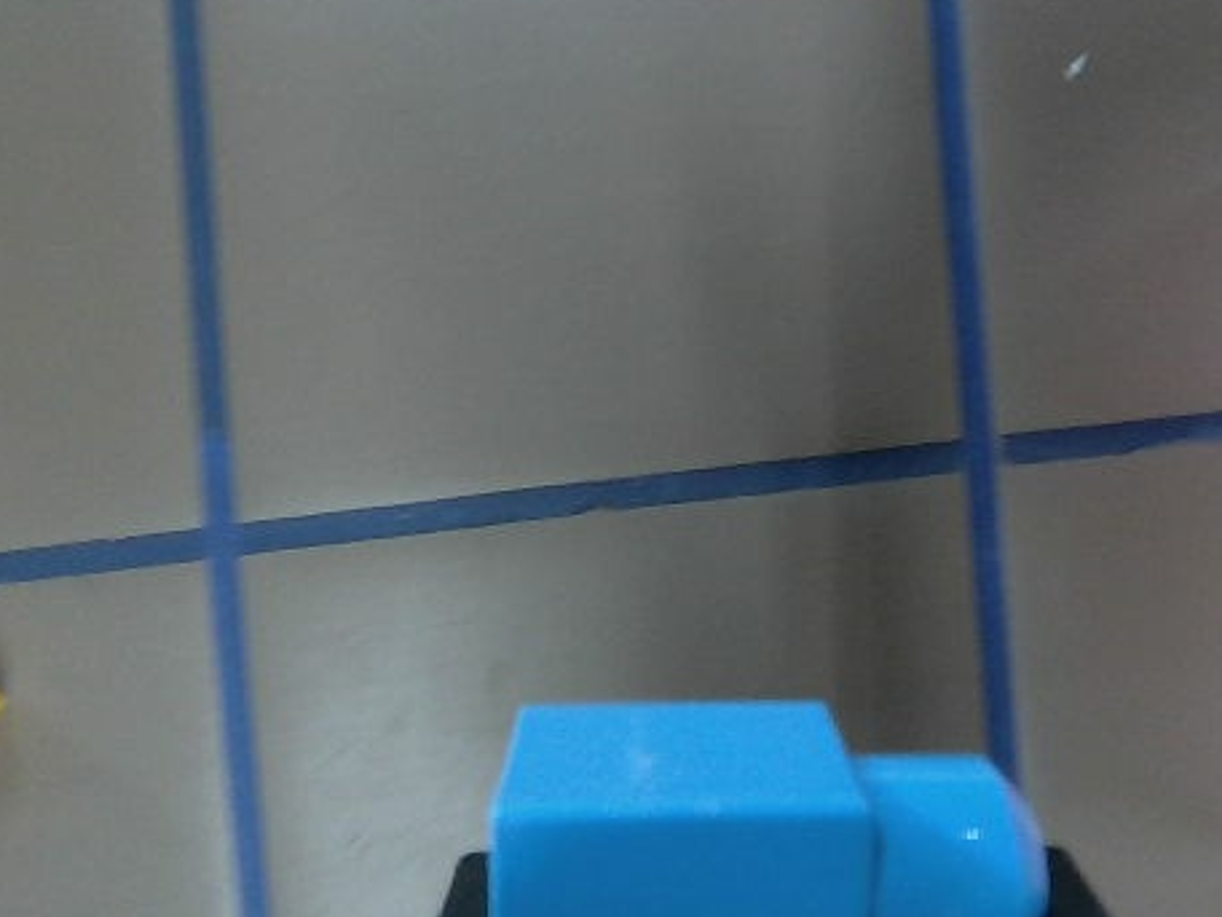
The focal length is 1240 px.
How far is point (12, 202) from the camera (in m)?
0.40
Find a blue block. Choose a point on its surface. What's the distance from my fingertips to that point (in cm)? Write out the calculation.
Where the fingertips would meet: pixel (776, 904), depth ~ 16.0 cm
Blue block: pixel (682, 843), depth ~ 12.1 cm
Forward = object depth - fingertip depth = 12.1 - 16.0 = -3.9 cm
Right of the fingertips ~ -1.2 cm
Down from the fingertips ~ -2.0 cm
Distance = sqrt(forward**2 + right**2 + down**2) = sqrt((-3.9)**2 + (-1.2)**2 + (-2.0)**2) = 4.5 cm
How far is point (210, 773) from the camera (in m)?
0.40
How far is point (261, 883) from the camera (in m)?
0.40
